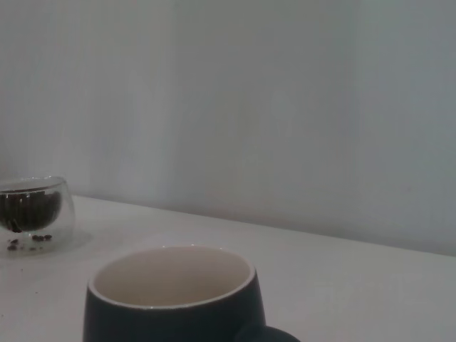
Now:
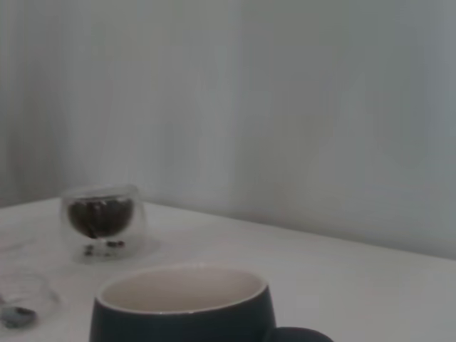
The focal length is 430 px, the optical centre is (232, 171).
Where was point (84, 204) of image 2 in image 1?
[6, 196]
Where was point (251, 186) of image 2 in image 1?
[185, 177]
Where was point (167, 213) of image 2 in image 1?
[101, 206]
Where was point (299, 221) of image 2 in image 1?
[232, 211]
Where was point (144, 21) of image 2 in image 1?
[73, 9]
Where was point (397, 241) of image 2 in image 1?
[321, 228]
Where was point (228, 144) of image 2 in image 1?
[162, 136]
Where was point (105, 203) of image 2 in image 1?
[29, 196]
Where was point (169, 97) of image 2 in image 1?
[101, 87]
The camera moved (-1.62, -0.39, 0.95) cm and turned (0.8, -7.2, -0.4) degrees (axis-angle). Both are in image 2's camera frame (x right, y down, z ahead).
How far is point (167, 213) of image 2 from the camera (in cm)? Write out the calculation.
Same point in image 1: (101, 206)
Lens distortion: small
Corrected for the turn = (101, 206) rotated by (-0.8, 7.2, 0.4) degrees = (158, 210)
Shift in x = 158 - 167 = -9 px, too small to triangulate
Depth ≈ 68.1 cm
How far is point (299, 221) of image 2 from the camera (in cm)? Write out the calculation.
Same point in image 1: (232, 211)
Lens distortion: small
Corrected for the turn = (232, 211) rotated by (-0.8, 7.2, 0.4) degrees = (286, 218)
Shift in x = 286 - 299 = -13 px
Pixels from centre = 286 - 232 = 54 px
Depth = (focal length * move right - pixels from centre * move ahead) / shift = (430 * (-1.62) - 54 * 0.95) / (-13) = (-696.6 - 51.3) / (-13) = -747.9 / (-13) = 57.5 cm
